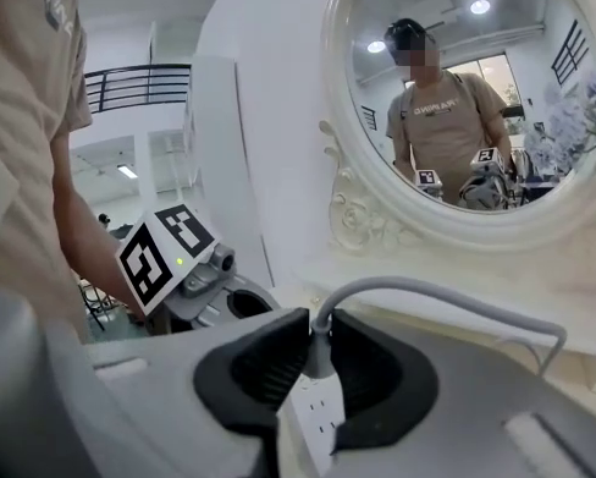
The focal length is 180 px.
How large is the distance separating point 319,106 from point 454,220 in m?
0.404

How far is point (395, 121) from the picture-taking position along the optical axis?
26.7cm

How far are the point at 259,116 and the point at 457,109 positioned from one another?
76.8 centimetres

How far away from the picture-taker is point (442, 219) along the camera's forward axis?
23.5 cm

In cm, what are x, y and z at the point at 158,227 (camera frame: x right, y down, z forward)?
(-12.1, -0.7, 14.3)

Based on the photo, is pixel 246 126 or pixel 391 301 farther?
pixel 246 126

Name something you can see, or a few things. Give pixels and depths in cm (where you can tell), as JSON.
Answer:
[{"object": "grey plug", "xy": [316, 346], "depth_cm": 10.8}, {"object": "ornate oval mirror", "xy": [465, 89]}, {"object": "grey cord", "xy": [456, 300]}]

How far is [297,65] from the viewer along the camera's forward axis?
16.38 inches

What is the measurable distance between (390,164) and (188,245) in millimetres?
337

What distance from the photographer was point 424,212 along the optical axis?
0.257 m

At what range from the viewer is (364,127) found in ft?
1.030

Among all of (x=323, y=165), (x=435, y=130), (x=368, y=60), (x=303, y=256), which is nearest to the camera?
(x=435, y=130)

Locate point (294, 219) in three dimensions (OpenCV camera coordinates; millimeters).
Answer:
(-12, -72, 688)

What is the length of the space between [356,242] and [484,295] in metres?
0.266

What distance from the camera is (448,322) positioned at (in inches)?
6.88

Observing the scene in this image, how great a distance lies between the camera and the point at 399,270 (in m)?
0.315

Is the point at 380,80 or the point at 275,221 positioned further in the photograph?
the point at 275,221

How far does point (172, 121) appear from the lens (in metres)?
2.304
